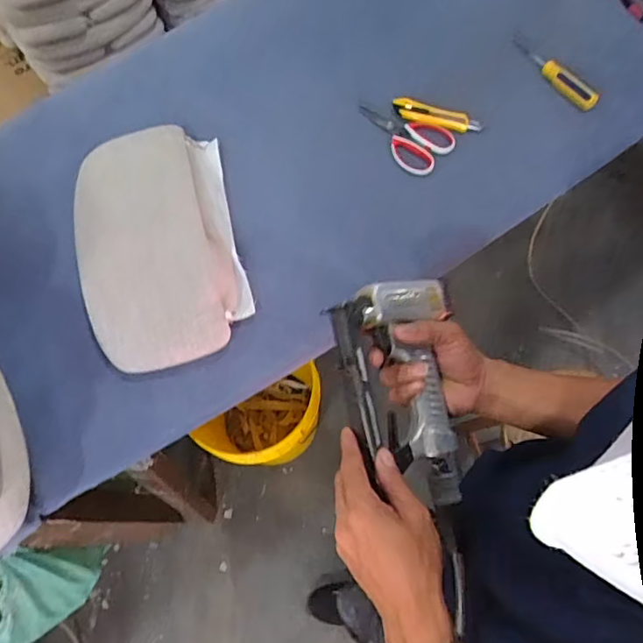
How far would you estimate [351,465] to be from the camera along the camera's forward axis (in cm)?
42.6

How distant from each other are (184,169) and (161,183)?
56mm

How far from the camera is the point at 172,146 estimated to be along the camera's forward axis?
35.66 inches

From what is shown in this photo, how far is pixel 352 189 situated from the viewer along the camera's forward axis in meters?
0.915

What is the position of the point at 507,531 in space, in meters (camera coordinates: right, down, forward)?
(0.153, 0.173, 0.424)

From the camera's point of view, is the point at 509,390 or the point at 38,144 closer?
the point at 509,390

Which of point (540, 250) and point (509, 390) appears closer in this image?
point (509, 390)

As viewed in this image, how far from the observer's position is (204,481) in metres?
1.432

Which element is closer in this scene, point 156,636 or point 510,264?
point 156,636

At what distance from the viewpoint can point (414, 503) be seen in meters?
0.407

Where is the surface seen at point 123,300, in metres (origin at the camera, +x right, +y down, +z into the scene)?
(-0.307, -0.032, 0.796)

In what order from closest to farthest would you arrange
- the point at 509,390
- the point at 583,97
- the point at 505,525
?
the point at 505,525 < the point at 509,390 < the point at 583,97

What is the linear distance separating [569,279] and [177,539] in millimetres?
1413

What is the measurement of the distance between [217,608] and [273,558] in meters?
0.190

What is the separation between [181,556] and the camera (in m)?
1.396

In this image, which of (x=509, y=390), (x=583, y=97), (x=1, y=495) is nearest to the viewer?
(x=509, y=390)

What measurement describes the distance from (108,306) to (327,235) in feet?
1.249

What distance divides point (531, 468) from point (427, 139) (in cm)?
60.8

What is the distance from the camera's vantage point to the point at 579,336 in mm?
1380

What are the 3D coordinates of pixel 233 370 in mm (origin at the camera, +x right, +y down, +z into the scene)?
(-139, 77, 811)

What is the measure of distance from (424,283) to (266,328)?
1.211 ft

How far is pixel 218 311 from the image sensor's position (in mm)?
795

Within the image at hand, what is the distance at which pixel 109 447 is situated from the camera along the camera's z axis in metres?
0.783
